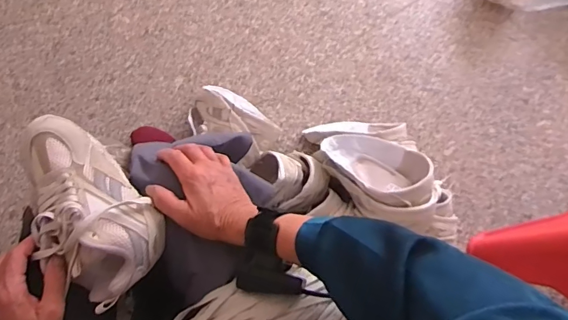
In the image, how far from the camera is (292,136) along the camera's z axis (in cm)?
101.6

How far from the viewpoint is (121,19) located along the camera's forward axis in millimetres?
1046

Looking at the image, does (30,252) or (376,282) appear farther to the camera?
(30,252)

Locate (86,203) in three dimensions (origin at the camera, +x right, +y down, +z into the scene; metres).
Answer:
(-0.215, 0.048, 0.441)

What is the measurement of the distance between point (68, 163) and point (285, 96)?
25.54 inches

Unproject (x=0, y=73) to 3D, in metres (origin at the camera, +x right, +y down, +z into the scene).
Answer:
(-0.718, -0.218, 0.972)

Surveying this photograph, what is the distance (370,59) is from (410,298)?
0.846m

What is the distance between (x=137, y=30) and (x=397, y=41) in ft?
2.205

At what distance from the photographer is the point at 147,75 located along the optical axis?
40.27 inches

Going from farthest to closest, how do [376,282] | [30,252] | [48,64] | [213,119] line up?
[48,64], [213,119], [30,252], [376,282]

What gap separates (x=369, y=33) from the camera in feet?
3.661

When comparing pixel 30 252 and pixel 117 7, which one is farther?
pixel 117 7

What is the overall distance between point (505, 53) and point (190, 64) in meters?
0.789

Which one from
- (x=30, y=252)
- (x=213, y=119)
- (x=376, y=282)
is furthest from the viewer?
(x=213, y=119)

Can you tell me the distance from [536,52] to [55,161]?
1.153 meters

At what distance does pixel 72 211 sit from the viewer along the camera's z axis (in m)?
0.426

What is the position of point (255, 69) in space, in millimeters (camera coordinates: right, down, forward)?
(-75, -228, 1057)

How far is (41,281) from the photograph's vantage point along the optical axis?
436 mm

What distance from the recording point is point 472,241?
0.980 metres

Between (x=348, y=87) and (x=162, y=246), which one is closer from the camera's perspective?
(x=162, y=246)

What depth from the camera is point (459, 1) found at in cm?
117.2

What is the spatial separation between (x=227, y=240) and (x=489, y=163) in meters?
0.786

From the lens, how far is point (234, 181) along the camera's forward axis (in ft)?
1.673
